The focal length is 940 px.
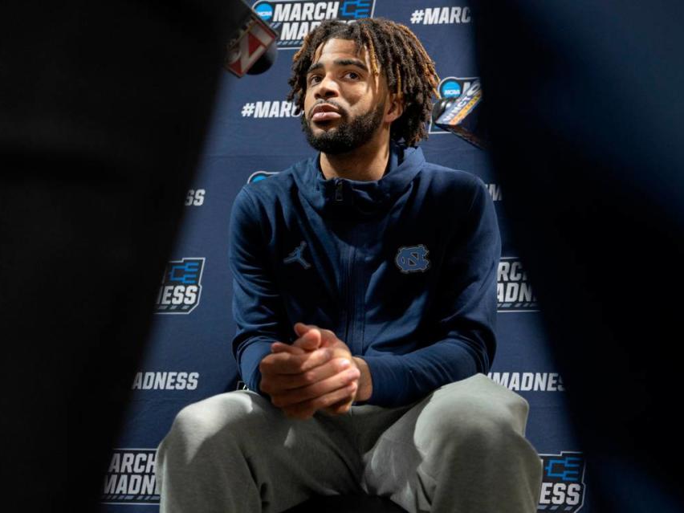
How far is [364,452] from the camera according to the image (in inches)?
58.7

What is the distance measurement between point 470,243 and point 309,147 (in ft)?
2.42

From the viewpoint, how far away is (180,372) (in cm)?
210

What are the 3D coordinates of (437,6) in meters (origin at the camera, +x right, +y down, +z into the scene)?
(0.23, -0.60, 2.27)

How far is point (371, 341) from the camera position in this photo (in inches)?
61.4

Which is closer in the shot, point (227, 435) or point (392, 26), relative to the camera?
point (227, 435)

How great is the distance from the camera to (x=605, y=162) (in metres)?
2.05

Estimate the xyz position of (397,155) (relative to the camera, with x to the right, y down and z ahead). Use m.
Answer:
(0.11, -0.19, 1.78)

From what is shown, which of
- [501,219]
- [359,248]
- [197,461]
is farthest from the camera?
[501,219]

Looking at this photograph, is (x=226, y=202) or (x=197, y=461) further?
(x=226, y=202)

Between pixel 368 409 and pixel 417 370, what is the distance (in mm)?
125

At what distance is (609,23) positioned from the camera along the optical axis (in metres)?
2.13

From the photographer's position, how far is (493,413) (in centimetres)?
126

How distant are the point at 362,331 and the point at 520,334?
0.56 m

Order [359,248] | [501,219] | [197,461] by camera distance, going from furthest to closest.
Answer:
[501,219] → [359,248] → [197,461]

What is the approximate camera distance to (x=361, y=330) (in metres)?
1.57

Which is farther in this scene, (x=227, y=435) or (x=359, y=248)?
(x=359, y=248)

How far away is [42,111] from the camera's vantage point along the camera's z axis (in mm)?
2292

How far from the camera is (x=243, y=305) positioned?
63.9 inches

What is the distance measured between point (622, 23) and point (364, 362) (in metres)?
1.18

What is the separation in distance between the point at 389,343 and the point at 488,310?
17cm

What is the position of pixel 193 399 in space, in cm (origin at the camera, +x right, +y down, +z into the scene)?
(-33, 32, 207)

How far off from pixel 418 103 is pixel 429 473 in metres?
0.80
